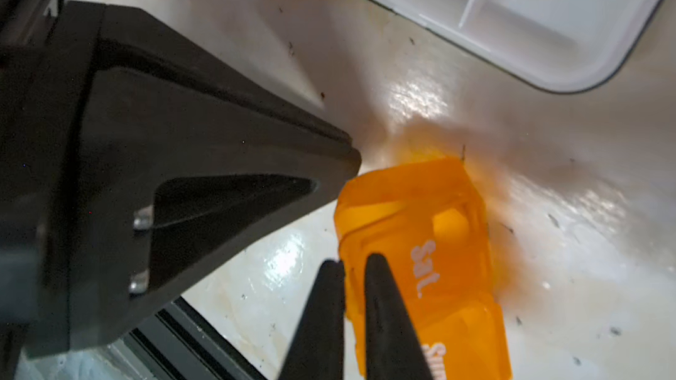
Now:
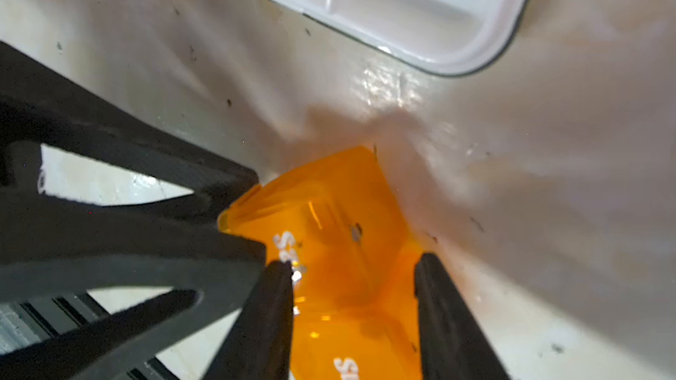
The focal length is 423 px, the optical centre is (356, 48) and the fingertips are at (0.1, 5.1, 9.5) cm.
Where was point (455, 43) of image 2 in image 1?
[563, 65]
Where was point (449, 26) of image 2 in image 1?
[557, 50]
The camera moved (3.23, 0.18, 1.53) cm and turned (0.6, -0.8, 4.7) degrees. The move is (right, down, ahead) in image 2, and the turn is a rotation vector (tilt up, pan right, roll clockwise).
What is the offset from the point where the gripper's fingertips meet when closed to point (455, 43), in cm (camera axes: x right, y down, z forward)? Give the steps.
Same point in image 1: (563, 65)
Lens distortion: small
Without the rotation = (563, 65) rotated by (-0.6, 0.8, -4.7) degrees = (571, 52)
Disparity in x = 571 - 455 = 116 px
Pixels from centre = 571 - 356 = 215 px
Depth = (focal length * move right - pixels from centre * move ahead) / disparity = (423 * 3.23 - 215 * 1.53) / 116 = (1366.29 - 328.95) / 116 = 1037.34 / 116 = 8.9 cm
Right of the camera = (x - centre x) * depth / focal length = (455 - 356) * 8.9 / 423 = 2.1 cm
Down from the camera = (y - centre y) * depth / focal length = (43 - 48) * 8.9 / 423 = -0.1 cm
Offset = (right, down, depth) - fingertips = (2.1, -0.1, 8.9) - (0.1, 5.1, 9.5) = (2.0, -5.2, -0.6) cm
Between the fingers? no
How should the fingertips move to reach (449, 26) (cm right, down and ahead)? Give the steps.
Same point in image 1: (557, 50)
Lens distortion: small
Without the rotation = (557, 50) rotated by (-0.6, 0.8, -4.7) degrees = (564, 38)
Disparity in x = 564 - 449 = 115 px
Pixels from centre = 564 - 356 = 208 px
Depth = (focal length * move right - pixels from centre * move ahead) / disparity = (423 * 3.23 - 208 * 1.53) / 115 = (1366.29 - 318.24) / 115 = 1048.05 / 115 = 9.1 cm
Right of the camera = (x - centre x) * depth / focal length = (449 - 356) * 9.1 / 423 = 2.0 cm
Down from the camera = (y - centre y) * depth / focal length = (26 - 48) * 9.1 / 423 = -0.5 cm
Offset = (right, down, depth) - fingertips = (2.0, -0.5, 9.1) - (0.1, 5.1, 9.5) = (1.9, -5.6, -0.4) cm
Between the fingers? no
